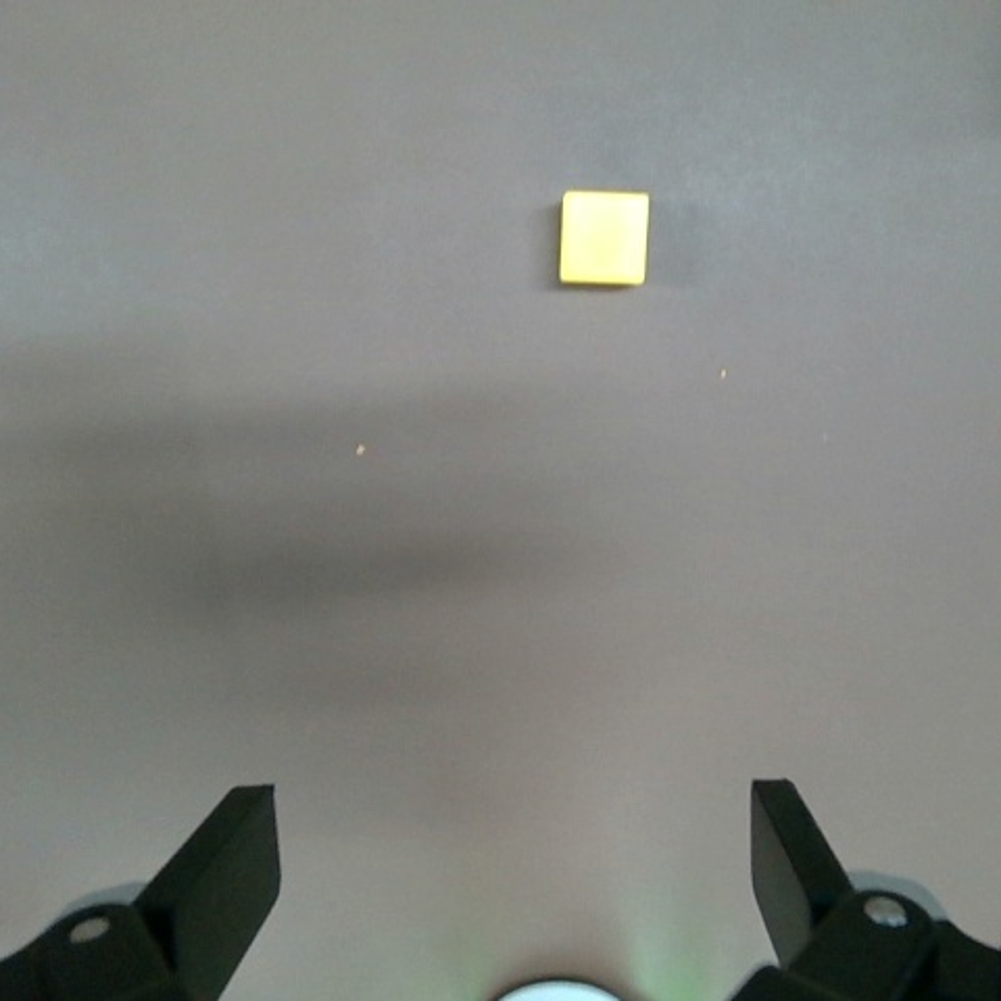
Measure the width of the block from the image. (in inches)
roughly 2.0in
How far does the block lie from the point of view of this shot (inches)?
It's about 18.9in away.
